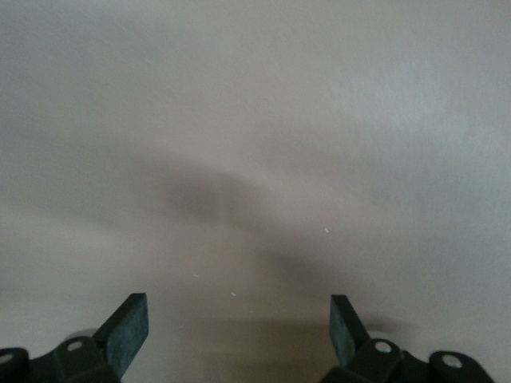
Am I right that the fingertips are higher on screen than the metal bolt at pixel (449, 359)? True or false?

True.

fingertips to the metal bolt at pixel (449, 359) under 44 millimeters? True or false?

False.

